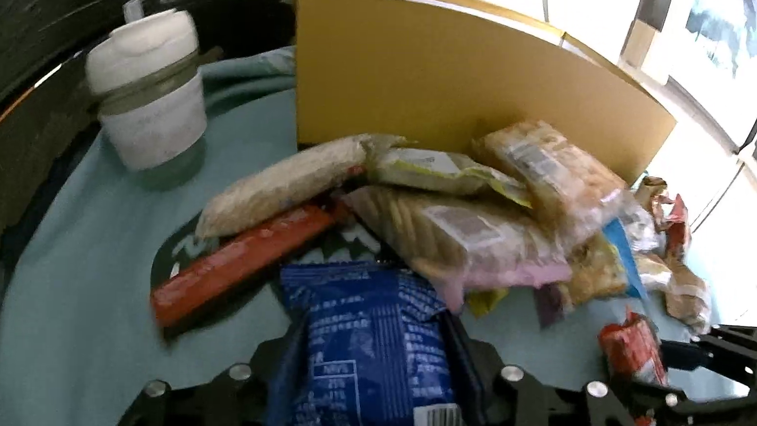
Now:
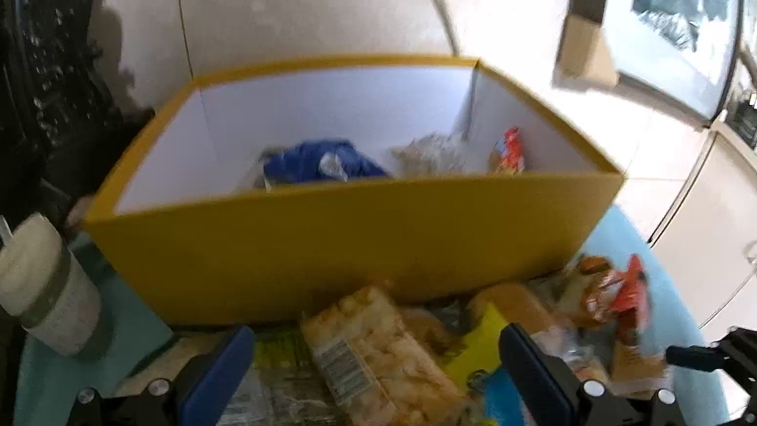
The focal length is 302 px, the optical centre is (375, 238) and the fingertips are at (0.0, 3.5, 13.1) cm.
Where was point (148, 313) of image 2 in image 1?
[261, 143]
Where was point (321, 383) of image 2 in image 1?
[511, 171]
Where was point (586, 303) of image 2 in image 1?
[652, 204]
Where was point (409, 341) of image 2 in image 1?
[578, 150]
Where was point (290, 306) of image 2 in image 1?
[455, 130]
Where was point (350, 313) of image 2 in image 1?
[526, 130]
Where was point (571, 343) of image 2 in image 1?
[651, 228]
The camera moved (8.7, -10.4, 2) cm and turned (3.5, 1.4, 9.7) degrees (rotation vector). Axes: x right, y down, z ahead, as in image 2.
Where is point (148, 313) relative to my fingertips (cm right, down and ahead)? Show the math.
In image 1: (261, 143)
Lens distortion: too large to triangulate
Estimated depth ≈ 19.5 cm
Right of the camera ≈ -19.0 cm
Down from the camera ≈ 6.3 cm
From the fingertips = (right, down, depth) - fingertips = (-19.0, 6.3, 19.5) - (0.0, 3.5, 13.1) = (-19.0, 2.8, 6.4) cm
Is that point where the fingertips would close? no
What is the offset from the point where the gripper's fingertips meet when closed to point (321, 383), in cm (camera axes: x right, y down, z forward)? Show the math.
In image 1: (511, 171)
Lens distortion: too large to triangulate
Estimated depth ≈ 13.9 cm
Right of the camera ≈ -2.7 cm
Down from the camera ≈ 7.3 cm
From the fingertips = (right, down, depth) - fingertips = (-2.7, 7.3, 13.9) - (0.0, 3.5, 13.1) = (-2.7, 3.8, 0.8) cm
Is that point where the fingertips would close? no
